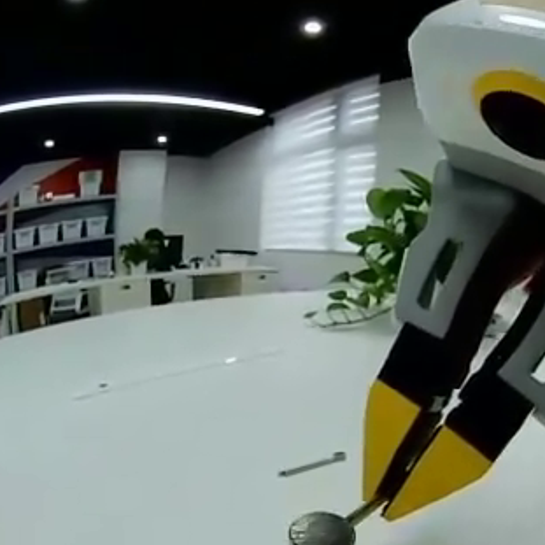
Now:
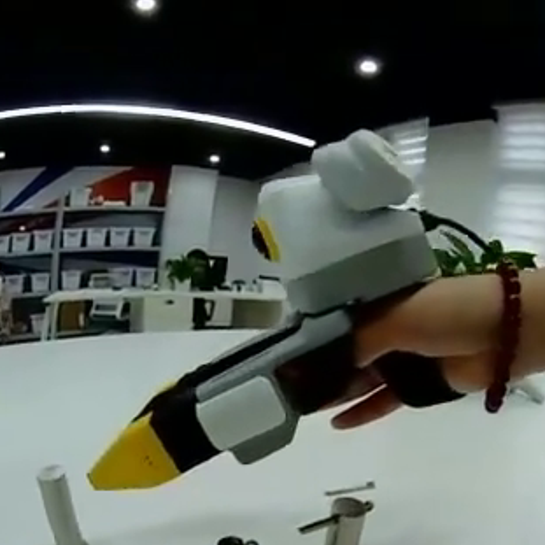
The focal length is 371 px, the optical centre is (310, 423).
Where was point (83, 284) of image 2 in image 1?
[40, 283]
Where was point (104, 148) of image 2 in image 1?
[48, 142]
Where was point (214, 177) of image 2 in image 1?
[163, 158]
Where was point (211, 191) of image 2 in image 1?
[161, 172]
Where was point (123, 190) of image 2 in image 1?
[72, 182]
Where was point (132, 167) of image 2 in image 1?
[79, 158]
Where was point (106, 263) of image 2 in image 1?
[60, 258]
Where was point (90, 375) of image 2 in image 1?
[23, 369]
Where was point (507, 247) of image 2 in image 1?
hidden
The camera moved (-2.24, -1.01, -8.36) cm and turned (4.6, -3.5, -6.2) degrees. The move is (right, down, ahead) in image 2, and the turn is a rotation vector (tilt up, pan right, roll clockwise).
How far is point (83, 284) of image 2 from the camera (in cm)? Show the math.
Same point in image 1: (40, 283)
Lens distortion: too large to triangulate
Estimated depth ~ 408.0 cm
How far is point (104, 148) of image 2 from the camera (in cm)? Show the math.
Same point in image 1: (48, 142)
Lens distortion: too large to triangulate
Estimated depth ~ 338.3 cm
